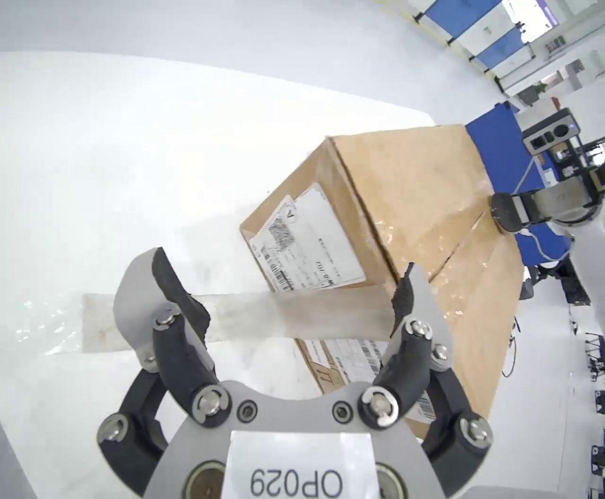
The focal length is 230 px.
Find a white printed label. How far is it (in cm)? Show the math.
Pixel: (308, 250)
Endpoints: (279, 204), (321, 289)
Size in the image = √((321 − 279)² + (289 − 204)²) = 95 px
True size ≈ 8.2 cm
Distance = focal length × true size / size in the image = 230 × 8.2 / 95 = 19.9 cm
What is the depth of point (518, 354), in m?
2.325
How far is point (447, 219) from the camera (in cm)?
20.6
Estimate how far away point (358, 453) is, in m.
0.047
